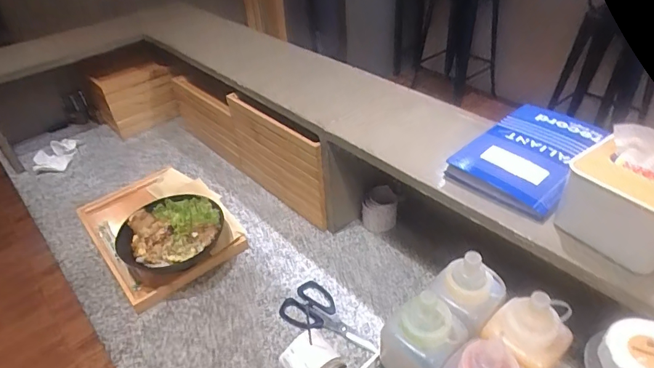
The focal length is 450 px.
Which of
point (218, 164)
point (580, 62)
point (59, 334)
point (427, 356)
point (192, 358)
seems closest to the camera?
point (427, 356)

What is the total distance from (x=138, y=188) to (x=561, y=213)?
2.644 ft

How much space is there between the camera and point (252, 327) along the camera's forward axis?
2.290ft

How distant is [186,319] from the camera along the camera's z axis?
72.9 cm

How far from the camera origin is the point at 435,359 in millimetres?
478

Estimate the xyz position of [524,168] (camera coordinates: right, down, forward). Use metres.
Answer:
(0.250, -0.019, 0.565)

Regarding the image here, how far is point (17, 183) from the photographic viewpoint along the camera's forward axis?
1.040 metres

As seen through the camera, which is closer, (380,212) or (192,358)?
(192,358)

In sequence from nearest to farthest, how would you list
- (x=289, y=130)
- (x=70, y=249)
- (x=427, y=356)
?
(x=427, y=356) → (x=289, y=130) → (x=70, y=249)

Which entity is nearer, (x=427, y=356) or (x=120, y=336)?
(x=427, y=356)

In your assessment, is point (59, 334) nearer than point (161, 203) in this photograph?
No

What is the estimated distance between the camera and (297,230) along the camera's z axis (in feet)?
2.844

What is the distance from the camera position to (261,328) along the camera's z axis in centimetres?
70.0

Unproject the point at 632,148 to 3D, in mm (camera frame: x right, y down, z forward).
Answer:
(319, -38, 466)

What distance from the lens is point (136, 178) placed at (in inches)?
39.02

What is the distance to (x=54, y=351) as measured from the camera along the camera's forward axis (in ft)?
4.985

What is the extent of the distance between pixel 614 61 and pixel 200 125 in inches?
82.50

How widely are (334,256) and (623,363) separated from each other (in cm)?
48.8

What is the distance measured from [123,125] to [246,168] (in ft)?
1.265

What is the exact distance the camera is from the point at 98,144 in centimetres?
109.3

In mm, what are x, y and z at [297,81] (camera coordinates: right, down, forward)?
(-74, -252, 1101)

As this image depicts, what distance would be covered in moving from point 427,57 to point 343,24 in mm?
567

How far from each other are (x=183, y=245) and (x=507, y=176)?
1.693 feet
